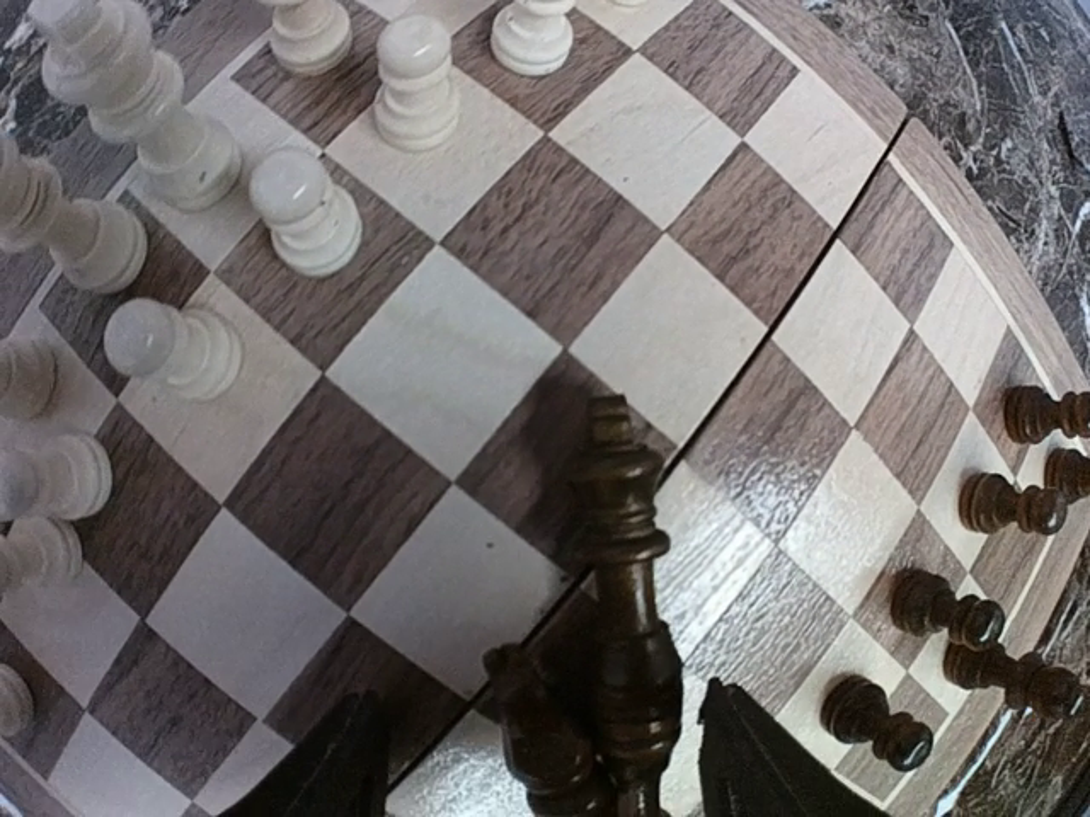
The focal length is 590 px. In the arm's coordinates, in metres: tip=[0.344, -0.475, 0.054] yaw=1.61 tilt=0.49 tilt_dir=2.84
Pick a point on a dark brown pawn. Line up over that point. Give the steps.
Dark brown pawn: at (990, 502)
Spot straight below the gripper: (544, 721)
Error right in the image: about 0.111 m
Error up in the image: about 0.031 m
Image right, in the arm's axes = (cos(yaw), sin(yaw)) = (cos(1.61), sin(1.61)) = (-0.039, 0.999)
Image up, in the arm's axes = (-sin(yaw), cos(yaw)) = (-0.999, -0.039)
Move = error right * image right + error up * image up = 0.111 * (-0.039, 0.999) + 0.031 * (-0.999, -0.039) = (-0.035, 0.110) m
New position = tip + move = (0.344, -0.475) + (-0.035, 0.110) = (0.309, -0.365) m
Distance to move = sqrt((-0.035)^2 + 0.110^2) = 0.115 m
Lined up before moving (within 0.02 m)? 0.115 >= 0.02, so no
